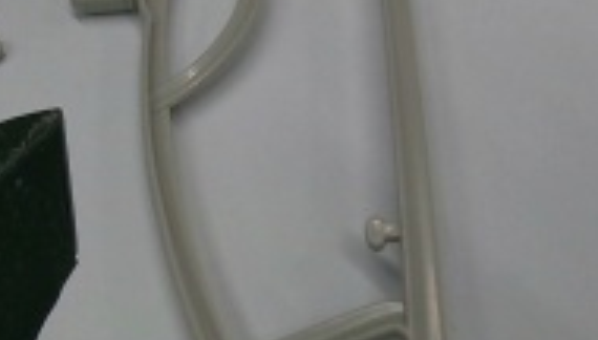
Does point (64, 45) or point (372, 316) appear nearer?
point (372, 316)

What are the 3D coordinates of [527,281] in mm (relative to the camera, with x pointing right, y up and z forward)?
(67, -32, 204)

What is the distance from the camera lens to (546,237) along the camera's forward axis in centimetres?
21.1

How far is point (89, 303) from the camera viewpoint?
20.9cm

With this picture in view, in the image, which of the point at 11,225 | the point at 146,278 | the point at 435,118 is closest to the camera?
the point at 11,225

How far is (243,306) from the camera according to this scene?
0.206 m

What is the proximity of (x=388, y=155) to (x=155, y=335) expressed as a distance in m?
0.093

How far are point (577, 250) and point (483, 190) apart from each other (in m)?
0.033

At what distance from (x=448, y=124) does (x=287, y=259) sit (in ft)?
0.242

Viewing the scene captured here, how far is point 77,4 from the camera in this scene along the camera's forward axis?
27.3cm

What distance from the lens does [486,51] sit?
0.828 ft

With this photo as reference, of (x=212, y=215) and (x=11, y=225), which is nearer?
(x=11, y=225)

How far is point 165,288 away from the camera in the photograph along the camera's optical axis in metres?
0.210

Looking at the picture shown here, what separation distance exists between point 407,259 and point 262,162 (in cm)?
6.3

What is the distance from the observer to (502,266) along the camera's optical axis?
20.8 cm

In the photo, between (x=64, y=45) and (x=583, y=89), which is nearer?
(x=583, y=89)

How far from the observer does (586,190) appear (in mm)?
219

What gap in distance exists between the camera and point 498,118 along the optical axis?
0.236 m

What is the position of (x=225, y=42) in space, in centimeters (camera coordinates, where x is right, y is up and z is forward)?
(-2.8, 4.8, 25.2)

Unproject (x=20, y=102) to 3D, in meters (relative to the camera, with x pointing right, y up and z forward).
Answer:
(-0.104, 0.025, 0.253)

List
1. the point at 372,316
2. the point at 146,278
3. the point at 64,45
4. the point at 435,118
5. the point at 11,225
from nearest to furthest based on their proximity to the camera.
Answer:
1. the point at 11,225
2. the point at 372,316
3. the point at 146,278
4. the point at 435,118
5. the point at 64,45

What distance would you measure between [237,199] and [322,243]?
1.25 inches
